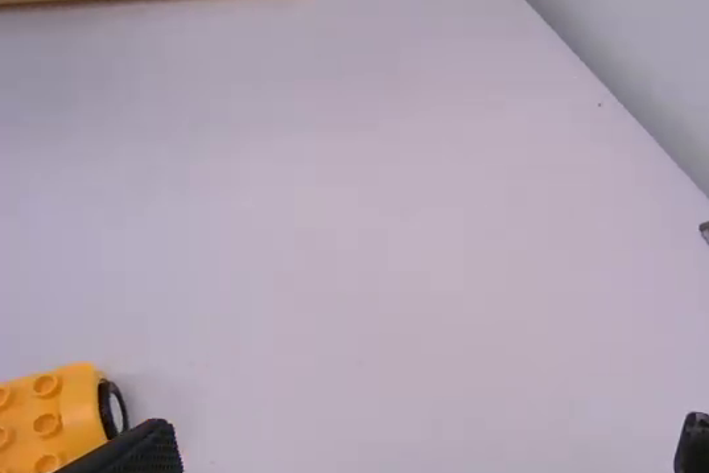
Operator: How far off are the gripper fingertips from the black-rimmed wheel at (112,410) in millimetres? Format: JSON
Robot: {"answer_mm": 177}
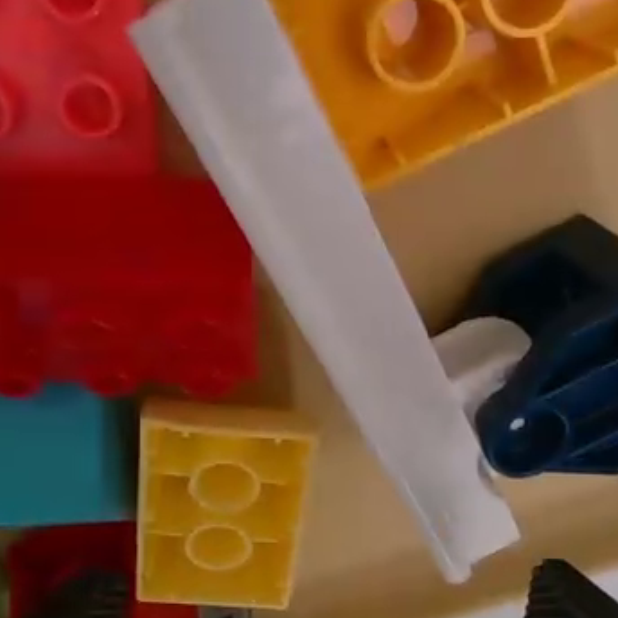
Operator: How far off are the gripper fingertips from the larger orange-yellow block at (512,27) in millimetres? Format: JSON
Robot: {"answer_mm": 83}
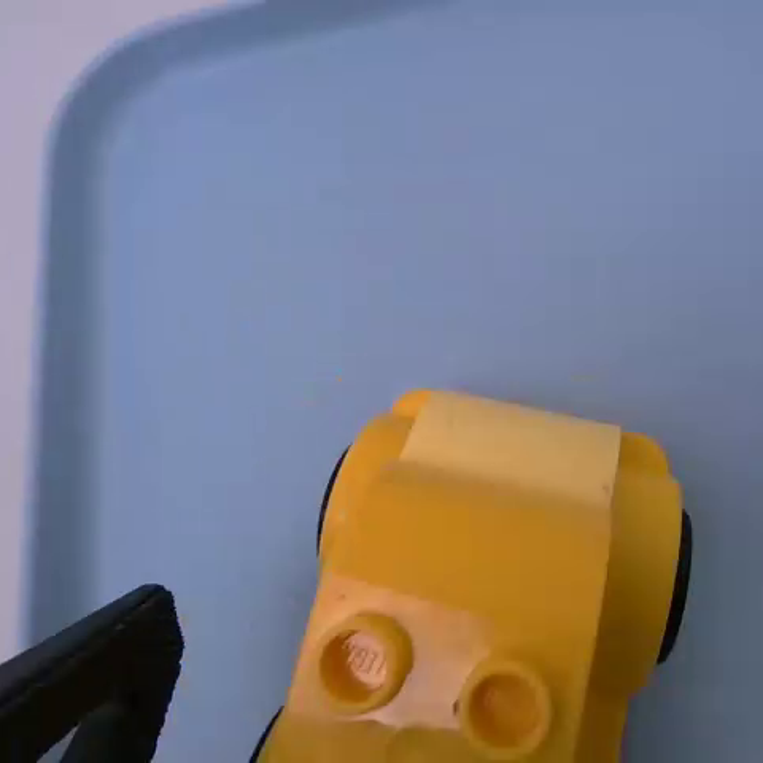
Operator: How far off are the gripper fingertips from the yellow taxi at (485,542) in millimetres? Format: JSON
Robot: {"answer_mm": 20}
